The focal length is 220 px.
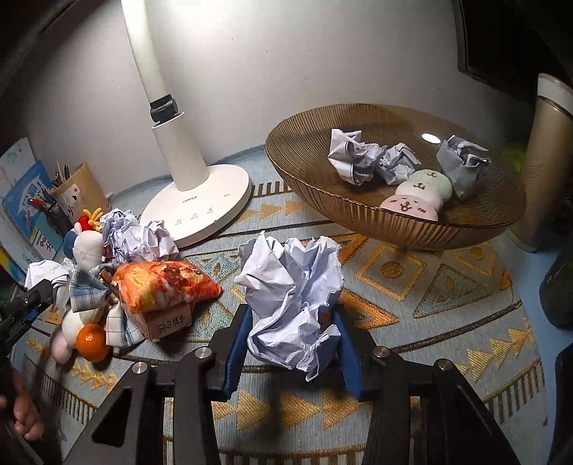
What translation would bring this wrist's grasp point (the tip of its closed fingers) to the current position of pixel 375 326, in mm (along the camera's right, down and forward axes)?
(58, 14, 10)

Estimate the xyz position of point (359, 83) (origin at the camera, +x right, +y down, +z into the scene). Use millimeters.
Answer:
(101, -243, 235)

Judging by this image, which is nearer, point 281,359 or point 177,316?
point 281,359

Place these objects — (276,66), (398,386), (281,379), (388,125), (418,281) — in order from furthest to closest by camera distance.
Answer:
1. (388,125)
2. (276,66)
3. (418,281)
4. (281,379)
5. (398,386)

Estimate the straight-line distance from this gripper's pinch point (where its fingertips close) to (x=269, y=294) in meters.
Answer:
0.032

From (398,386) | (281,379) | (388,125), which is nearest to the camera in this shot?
(398,386)

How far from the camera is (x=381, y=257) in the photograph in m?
0.176

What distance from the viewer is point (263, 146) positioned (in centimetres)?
31.2

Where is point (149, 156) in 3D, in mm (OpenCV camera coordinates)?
(-241, -168, 299)

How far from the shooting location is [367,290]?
6.22 inches

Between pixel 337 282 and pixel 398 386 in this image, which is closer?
pixel 398 386

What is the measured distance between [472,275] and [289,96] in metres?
0.309

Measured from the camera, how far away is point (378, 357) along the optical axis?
7.0cm

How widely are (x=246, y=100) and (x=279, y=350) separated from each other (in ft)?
1.022

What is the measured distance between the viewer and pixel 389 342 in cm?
13.0

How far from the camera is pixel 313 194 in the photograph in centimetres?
13.2

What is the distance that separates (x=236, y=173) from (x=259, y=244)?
19.3cm

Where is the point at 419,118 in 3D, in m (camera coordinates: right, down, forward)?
(0.190, -0.196, 0.237)

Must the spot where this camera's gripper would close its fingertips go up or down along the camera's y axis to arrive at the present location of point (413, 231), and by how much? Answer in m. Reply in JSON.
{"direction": "up", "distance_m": 0.048}

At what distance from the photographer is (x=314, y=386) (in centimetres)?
12.0

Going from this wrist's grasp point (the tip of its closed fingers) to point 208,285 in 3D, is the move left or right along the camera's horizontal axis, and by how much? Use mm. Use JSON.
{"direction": "left", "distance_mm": 65}

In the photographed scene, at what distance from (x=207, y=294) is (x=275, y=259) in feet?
0.282

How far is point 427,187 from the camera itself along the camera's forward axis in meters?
0.173

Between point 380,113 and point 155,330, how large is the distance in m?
0.375

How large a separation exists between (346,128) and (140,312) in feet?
1.075

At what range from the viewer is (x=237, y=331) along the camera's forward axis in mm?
90

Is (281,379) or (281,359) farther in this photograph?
(281,379)
